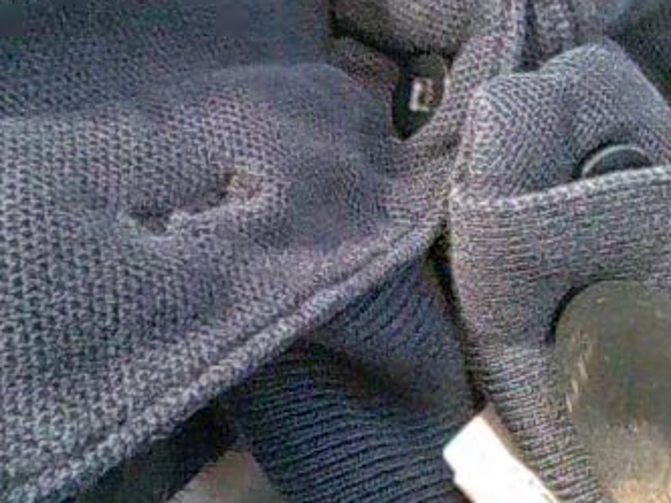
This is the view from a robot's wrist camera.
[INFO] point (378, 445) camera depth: 4 in
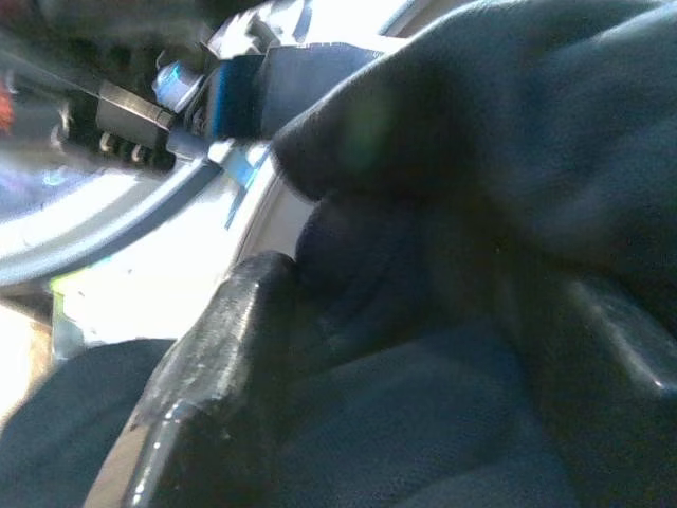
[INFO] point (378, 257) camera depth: 4 in
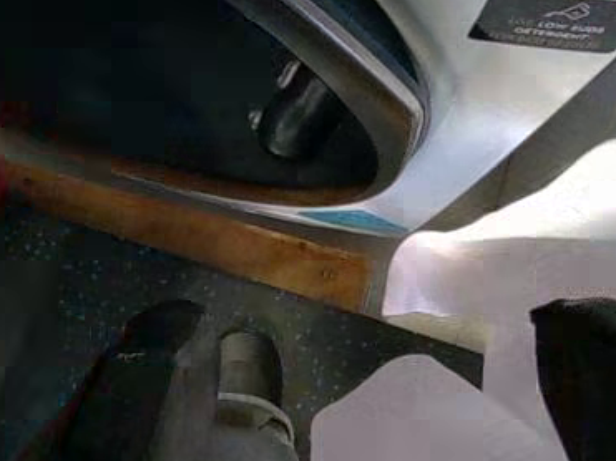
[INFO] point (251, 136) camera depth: 21 in
